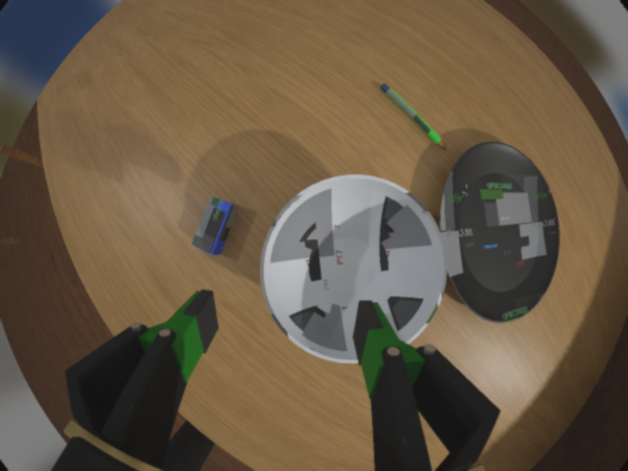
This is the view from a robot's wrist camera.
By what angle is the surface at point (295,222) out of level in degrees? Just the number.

65

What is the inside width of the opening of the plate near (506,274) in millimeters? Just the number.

220

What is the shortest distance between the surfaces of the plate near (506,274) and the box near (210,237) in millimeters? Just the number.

211

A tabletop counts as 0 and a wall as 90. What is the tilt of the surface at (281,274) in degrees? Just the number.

63

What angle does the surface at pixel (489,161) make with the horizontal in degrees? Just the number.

25

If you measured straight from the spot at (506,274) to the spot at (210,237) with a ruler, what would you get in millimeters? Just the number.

351

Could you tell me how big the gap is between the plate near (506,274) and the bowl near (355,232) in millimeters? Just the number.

40

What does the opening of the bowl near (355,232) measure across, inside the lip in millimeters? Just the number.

139

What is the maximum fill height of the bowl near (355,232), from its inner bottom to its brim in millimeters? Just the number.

69

